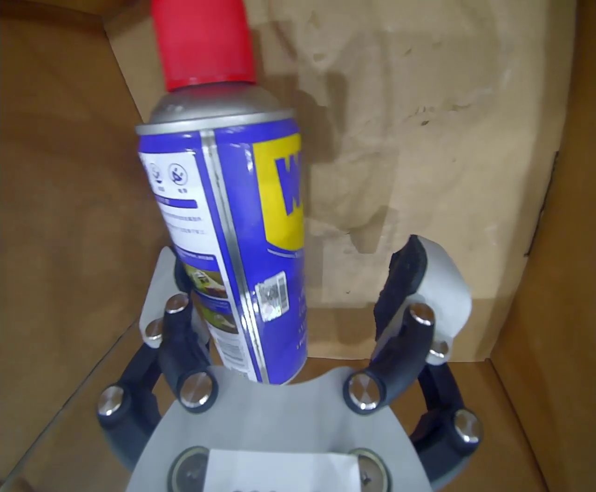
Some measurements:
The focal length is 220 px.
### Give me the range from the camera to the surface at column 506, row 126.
9.6 centimeters

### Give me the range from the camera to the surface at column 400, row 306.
8.0 centimeters

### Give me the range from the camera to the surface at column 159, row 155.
6.3 centimeters

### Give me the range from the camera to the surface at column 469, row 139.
10.2 centimeters

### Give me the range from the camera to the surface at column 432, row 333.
6.8 centimeters

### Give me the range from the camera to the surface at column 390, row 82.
9.7 centimeters

